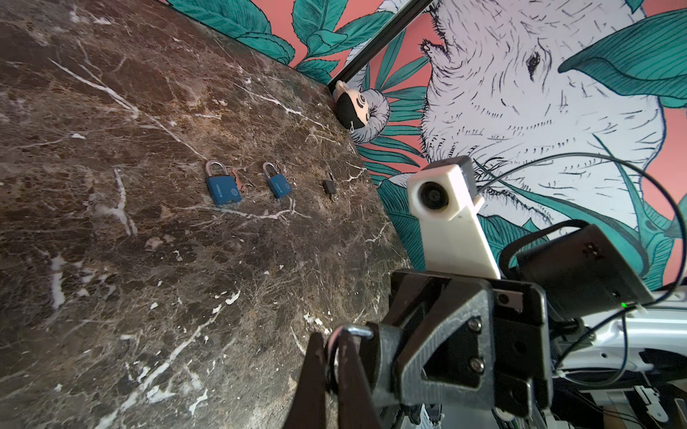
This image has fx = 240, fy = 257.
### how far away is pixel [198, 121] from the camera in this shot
35.9 centimeters

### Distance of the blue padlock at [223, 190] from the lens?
32.6 centimeters

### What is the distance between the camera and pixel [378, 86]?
80.0 centimeters

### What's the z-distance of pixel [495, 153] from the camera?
65.1 centimeters

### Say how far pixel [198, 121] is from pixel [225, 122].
4.7 centimeters

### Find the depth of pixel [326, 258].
45.0 centimeters

